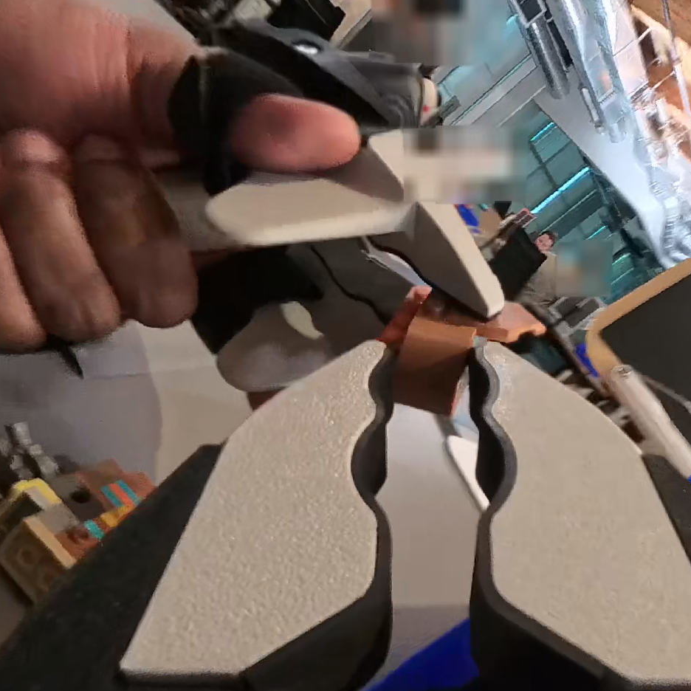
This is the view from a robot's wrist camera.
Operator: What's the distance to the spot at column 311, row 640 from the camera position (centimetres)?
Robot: 6.6 cm
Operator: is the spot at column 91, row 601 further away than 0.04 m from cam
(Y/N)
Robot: Y
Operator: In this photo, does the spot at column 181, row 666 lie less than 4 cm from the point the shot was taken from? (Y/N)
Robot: N
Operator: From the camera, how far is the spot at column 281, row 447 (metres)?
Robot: 0.096 m
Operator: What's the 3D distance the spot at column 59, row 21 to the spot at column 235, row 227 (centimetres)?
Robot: 8.0 cm
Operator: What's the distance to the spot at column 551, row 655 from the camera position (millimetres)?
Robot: 61 mm
